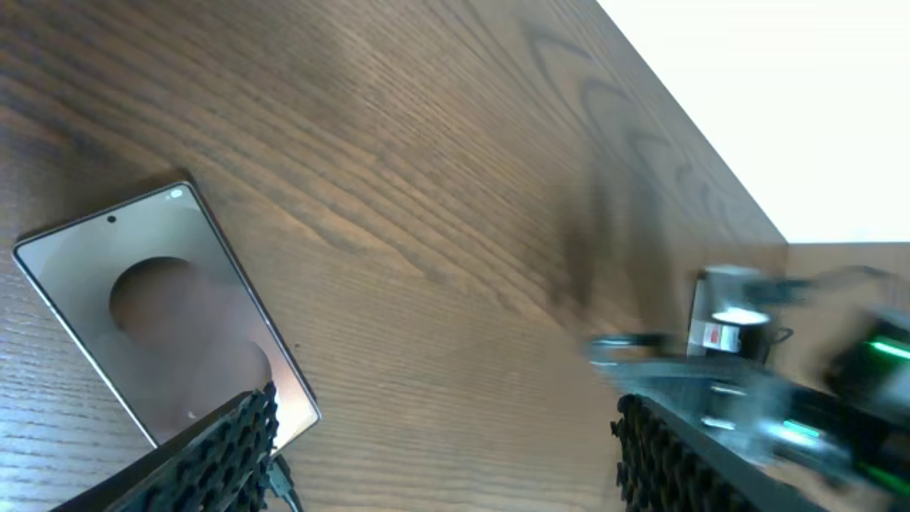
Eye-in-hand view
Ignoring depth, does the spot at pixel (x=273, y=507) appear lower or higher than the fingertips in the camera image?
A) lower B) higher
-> A
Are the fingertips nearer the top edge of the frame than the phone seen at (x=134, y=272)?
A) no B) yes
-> A
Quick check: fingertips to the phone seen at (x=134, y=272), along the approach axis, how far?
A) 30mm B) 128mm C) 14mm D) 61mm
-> B
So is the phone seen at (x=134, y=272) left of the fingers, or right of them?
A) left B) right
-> A
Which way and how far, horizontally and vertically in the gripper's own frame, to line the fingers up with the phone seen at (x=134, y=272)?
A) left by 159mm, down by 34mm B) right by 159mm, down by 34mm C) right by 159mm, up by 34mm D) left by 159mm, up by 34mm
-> A
